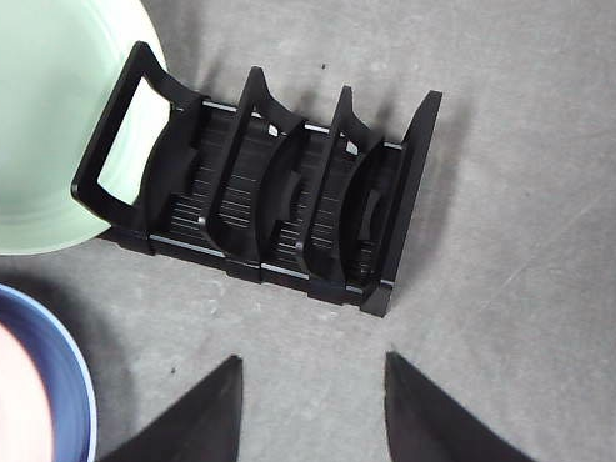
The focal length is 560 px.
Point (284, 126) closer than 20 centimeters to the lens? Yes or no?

no

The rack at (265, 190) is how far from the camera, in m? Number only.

0.359

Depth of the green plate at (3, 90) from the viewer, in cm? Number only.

33.9

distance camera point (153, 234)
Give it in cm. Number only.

36.1

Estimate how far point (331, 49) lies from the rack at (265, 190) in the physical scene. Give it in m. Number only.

0.135

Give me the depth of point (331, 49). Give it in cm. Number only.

42.3

